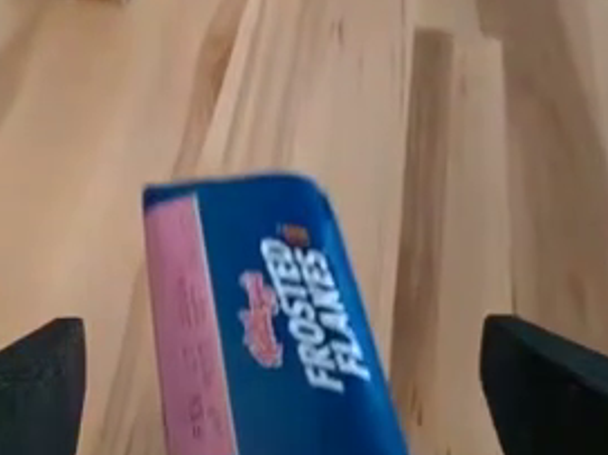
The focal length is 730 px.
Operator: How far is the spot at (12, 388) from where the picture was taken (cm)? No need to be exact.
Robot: 8 centimetres
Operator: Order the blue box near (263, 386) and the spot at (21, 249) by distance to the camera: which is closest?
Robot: the blue box near (263, 386)
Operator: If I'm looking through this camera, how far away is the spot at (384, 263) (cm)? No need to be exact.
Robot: 29 centimetres
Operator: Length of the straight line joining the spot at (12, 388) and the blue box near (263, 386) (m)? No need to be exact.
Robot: 0.05 metres
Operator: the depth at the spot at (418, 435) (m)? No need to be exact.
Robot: 0.25 metres
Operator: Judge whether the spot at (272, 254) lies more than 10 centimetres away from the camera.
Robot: yes
